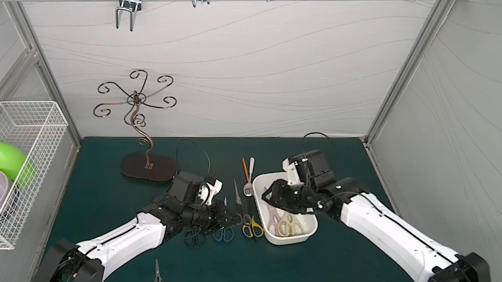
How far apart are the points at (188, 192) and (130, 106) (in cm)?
34.7
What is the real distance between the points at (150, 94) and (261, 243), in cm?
56.6
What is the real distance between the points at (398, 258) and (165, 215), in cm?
43.3
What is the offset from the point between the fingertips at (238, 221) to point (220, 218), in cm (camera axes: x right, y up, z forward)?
-5.1, 2.3, -9.1
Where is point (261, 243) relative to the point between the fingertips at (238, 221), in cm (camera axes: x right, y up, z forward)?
8.4, -9.2, 13.1
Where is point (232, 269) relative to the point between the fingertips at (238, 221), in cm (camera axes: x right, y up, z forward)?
-1.0, -15.9, 9.3
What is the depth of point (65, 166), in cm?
119.6
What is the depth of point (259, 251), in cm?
94.4
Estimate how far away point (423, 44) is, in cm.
93.5
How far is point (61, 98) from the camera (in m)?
1.093
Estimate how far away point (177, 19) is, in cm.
90.8
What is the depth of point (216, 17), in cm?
90.7
